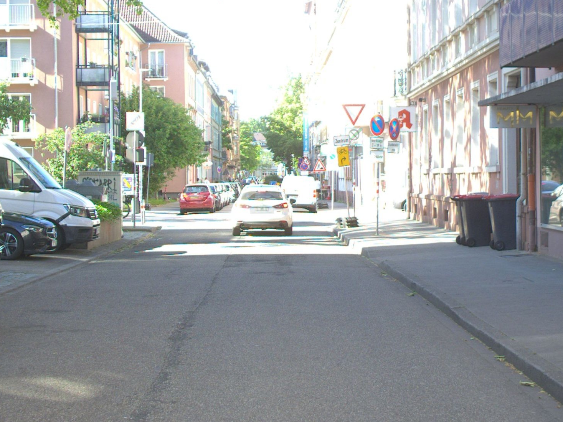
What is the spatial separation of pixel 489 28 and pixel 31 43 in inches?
1664

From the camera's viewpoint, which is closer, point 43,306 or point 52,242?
point 43,306

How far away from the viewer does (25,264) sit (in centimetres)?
2519

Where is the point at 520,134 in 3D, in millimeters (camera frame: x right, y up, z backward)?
(4882, 1557, -26780)

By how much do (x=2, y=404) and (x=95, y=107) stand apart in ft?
206

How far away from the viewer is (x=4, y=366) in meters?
11.3

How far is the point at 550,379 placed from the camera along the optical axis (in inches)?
385

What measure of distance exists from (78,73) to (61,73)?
34.5 inches

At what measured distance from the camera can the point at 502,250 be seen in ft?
83.2

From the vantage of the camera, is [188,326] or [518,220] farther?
[518,220]

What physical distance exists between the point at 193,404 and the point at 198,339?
3.84m

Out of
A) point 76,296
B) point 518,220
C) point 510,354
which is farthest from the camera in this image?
point 518,220

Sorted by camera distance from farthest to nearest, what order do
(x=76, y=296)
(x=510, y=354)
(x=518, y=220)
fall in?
1. (x=518, y=220)
2. (x=76, y=296)
3. (x=510, y=354)

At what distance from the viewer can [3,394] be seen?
32.4ft

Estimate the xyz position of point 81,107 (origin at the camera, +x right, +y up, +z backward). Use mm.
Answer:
(-10339, 5295, -67896)

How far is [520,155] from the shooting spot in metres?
26.8

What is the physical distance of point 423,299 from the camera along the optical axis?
17469mm

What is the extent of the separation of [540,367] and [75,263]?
1756 cm

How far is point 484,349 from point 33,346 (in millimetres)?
4283

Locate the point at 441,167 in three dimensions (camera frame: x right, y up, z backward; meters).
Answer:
(4.85, 1.32, -39.83)

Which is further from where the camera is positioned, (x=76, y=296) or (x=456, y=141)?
(x=456, y=141)

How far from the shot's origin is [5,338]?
13.4 m

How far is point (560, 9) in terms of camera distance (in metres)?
18.0
